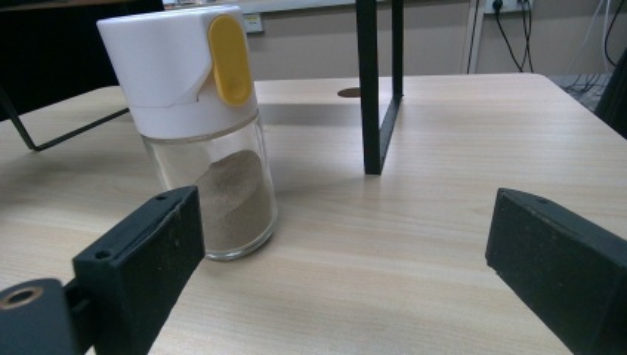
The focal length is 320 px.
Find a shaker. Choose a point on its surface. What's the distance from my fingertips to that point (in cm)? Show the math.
Where the fingertips would meet: pixel (338, 196), depth ≈ 11.2 cm
Shaker: pixel (203, 133), depth ≈ 17.5 cm
Forward = object depth - fingertip depth = 17.5 - 11.2 = 6.3 cm
Right of the fingertips ≈ -6.9 cm
Down from the fingertips ≈ -3.0 cm
Total distance = √(forward² + right² + down²) = √(6.3² + (-6.9)² + (-3.0)²) = 9.8 cm
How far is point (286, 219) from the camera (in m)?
0.251
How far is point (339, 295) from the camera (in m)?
0.184
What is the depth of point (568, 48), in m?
1.223
